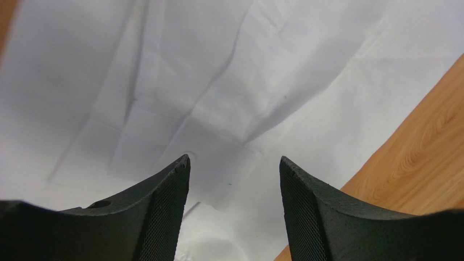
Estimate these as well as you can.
distance left right from fingers to the white cloth at <240, 82> (centimeters)?
0.4 cm to the right.
Report the distance the white cloth at <240, 82> lies ahead of the fingertips along the gripper's heading. I need it in centimeters.
Roughly 6.2 cm.
